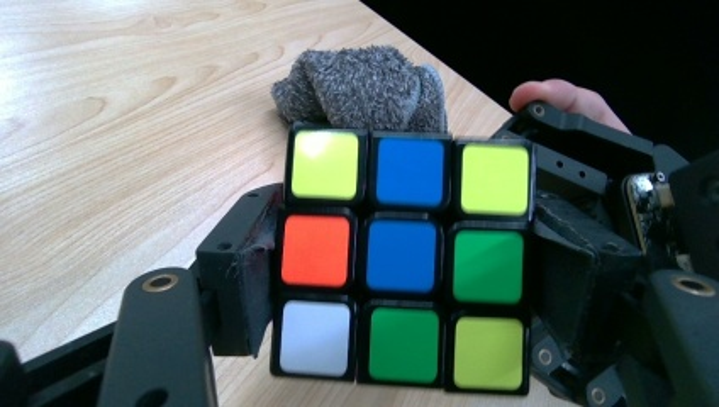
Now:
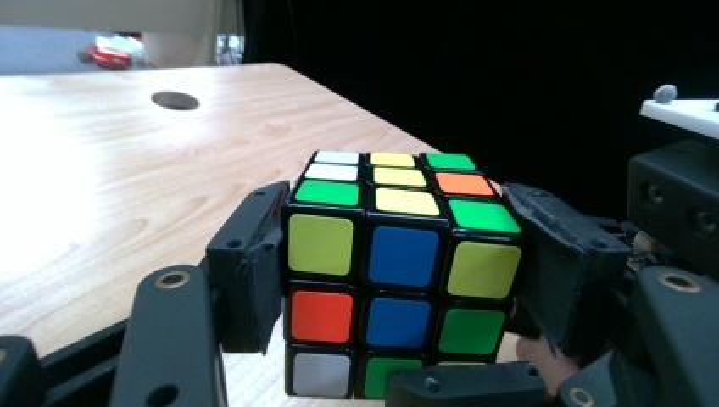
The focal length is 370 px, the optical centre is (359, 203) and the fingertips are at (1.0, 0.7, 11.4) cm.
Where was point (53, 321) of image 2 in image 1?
[10, 209]
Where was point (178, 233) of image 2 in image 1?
[147, 117]
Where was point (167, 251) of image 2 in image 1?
[135, 138]
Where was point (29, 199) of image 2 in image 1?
out of view
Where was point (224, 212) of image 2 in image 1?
[198, 97]
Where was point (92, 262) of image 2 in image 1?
[44, 144]
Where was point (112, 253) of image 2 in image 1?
[68, 136]
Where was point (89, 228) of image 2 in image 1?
[32, 103]
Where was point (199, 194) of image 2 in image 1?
[166, 73]
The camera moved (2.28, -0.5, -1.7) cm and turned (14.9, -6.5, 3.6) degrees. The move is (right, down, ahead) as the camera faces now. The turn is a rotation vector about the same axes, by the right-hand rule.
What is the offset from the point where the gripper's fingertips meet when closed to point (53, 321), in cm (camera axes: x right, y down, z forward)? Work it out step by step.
In image 1: (10, 209)
Lens distortion: small
Without the rotation = (10, 209) rotated by (-14.9, 6.5, -3.6) degrees = (73, 323)
Shift in x = 73 − 53 = 20 px
Pixels from centre = 73 − 359 = -286 px
Depth = (focal length × move right − pixels from centre × move ahead) / shift = (370 × 2.28 − (-286) × (-1.7)) / 20 = (843.6 − 486.2) / 20 = 357.4 / 20 = 17.9 cm
Right of the camera ≈ -15.0 cm
Down from the camera ≈ 5.8 cm
Offset = (right, down, depth) − fingertips = (-15.0, 5.8, 17.9) − (1.0, 0.7, 11.4) = (-16.0, 5.1, 6.5) cm
Between the fingers? no
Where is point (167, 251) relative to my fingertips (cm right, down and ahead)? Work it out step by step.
In image 1: (135, 138)
Lens distortion: small
Without the rotation = (135, 138) rotated by (-14.9, 6.5, -3.6) degrees = (190, 248)
Shift in x = 190 − 167 = 23 px
Pixels from centre = 190 − 359 = -169 px
Depth = (focal length × move right − pixels from centre × move ahead) / shift = (370 × 2.28 − (-169) × (-1.7)) / 23 = (843.6 − 287.3) / 23 = 556.3 / 23 = 24.2 cm
Right of the camera ≈ -12.7 cm
Down from the camera ≈ 3.2 cm
Offset = (right, down, depth) − fingertips = (-12.7, 3.2, 24.2) − (1.0, 0.7, 11.4) = (-13.7, 2.5, 12.8) cm
Between the fingers? no
